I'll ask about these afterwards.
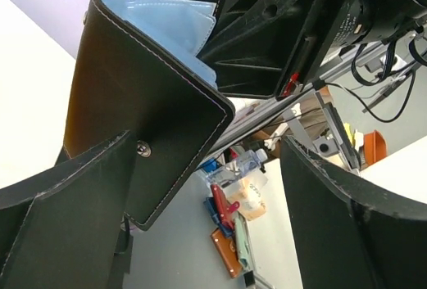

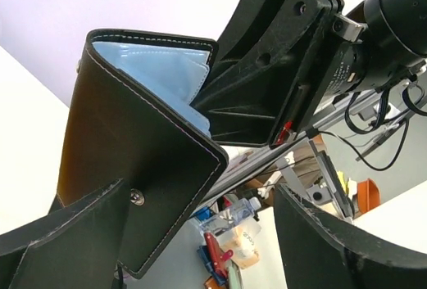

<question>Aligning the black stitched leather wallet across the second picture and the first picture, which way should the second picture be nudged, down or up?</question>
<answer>Up.</answer>
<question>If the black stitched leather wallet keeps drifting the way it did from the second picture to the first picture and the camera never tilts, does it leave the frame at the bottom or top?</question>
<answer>Top.</answer>
